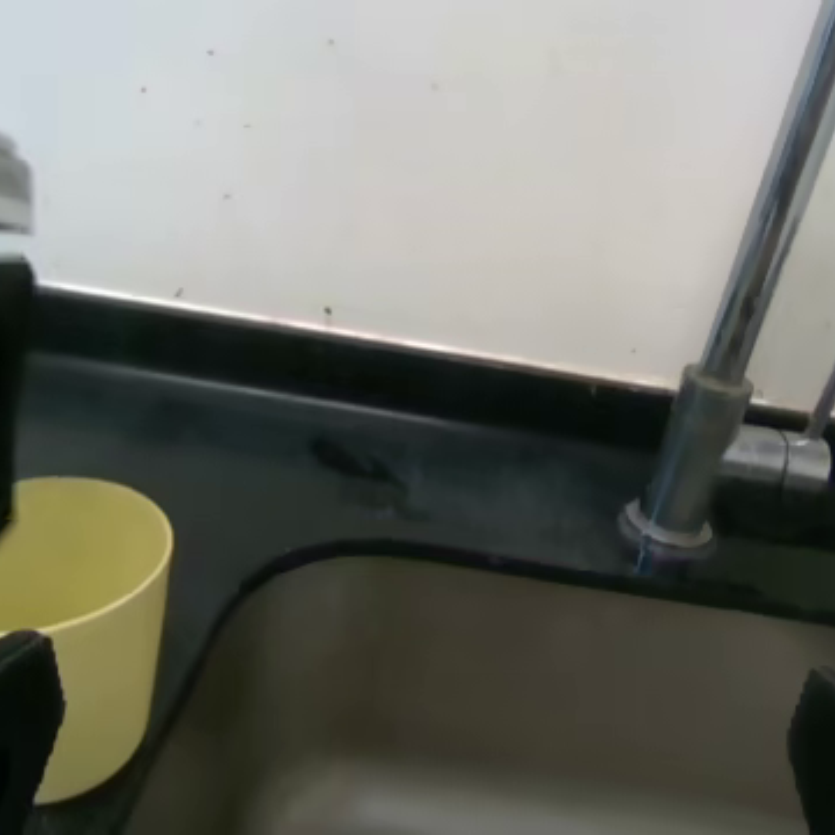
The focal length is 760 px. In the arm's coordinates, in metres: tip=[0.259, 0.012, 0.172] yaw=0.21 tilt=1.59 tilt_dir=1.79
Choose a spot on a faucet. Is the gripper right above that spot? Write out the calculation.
Faucet: at (754, 302)
Going straight down, the gripper lands: below the picture
Gap right in the picture ~ 0.159 m
Gap up in the picture ~ 0.291 m
Picture right, in the arm's axes = (cos(yaw), sin(yaw)) = (cos(0.21), sin(0.21)) = (0.978, 0.208)
Picture up, in the arm's axes = (-sin(yaw), cos(yaw)) = (-0.208, 0.978)
Move = gap right * picture right + gap up * picture up = 0.159 * (0.978, 0.208) + 0.291 * (-0.208, 0.978) = (0.095, 0.318) m
Goal = tip + move = (0.259, 0.012) + (0.095, 0.318) = (0.354, 0.330) m
Distance to move = sqrt(0.095**2 + 0.318**2) = 0.332 m
Lined up (within 0.02 m)? 0.332 >= 0.02, so no
